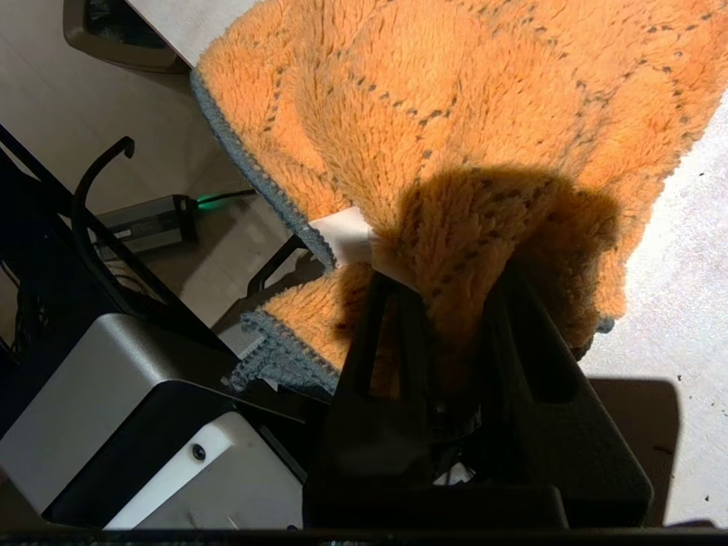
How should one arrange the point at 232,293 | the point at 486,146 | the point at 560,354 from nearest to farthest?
1. the point at 560,354
2. the point at 486,146
3. the point at 232,293

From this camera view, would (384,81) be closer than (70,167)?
Yes

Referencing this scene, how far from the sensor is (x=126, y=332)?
0.916ft

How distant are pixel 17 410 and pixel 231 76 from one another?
11.22 inches

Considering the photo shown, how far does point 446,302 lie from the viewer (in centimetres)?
10.2

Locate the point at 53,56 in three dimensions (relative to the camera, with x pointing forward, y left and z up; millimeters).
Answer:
(1064, 633, 444)

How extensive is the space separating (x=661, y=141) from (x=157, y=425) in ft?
0.908

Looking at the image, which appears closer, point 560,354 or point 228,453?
point 560,354

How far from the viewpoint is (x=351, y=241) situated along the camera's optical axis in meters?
0.120

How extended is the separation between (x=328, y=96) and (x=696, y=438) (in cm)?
14.2

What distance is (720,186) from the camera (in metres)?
0.130

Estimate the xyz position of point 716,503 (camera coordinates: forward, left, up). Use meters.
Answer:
(0.136, -0.105, -0.069)

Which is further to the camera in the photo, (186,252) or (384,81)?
(186,252)

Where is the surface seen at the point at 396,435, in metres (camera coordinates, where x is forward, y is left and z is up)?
(0.076, -0.005, -0.025)

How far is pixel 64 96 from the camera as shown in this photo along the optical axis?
3.521 ft

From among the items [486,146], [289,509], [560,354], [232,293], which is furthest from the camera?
[232,293]

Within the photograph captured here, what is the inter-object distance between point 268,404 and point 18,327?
0.500 feet

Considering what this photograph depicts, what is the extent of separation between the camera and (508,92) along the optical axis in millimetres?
107

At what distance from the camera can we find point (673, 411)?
13.9 centimetres

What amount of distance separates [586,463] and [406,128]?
7.8 cm

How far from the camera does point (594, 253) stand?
11.0cm

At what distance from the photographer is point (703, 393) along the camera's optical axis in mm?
135

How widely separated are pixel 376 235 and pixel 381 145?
0.021 meters
